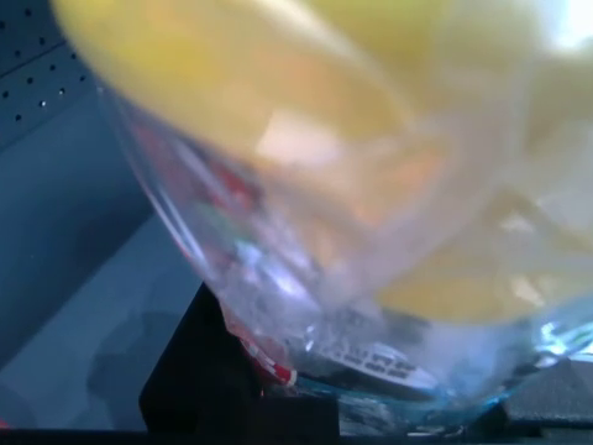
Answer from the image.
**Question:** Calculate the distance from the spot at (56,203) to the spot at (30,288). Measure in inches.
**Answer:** 3.0 inches

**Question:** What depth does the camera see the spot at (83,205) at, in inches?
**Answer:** 13.2 inches

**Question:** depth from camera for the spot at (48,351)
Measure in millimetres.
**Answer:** 263 millimetres

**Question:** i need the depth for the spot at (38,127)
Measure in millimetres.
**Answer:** 380 millimetres

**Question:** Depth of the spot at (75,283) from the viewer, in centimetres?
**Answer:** 29.3 centimetres

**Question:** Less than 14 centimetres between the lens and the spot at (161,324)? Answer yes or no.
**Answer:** no

